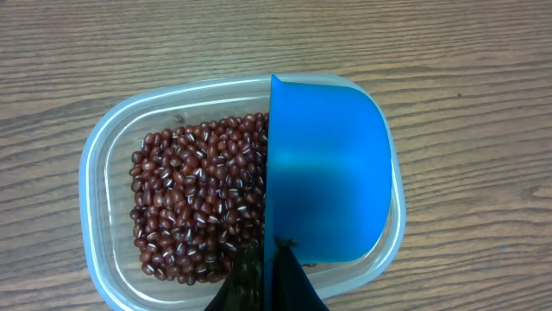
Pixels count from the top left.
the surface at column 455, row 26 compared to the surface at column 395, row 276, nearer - The surface at column 395, row 276.
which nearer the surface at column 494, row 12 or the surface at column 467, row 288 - The surface at column 467, row 288.
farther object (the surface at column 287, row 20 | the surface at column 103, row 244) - The surface at column 287, row 20.
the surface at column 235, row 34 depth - 0.22 m.
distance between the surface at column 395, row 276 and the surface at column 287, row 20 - 0.22 m.
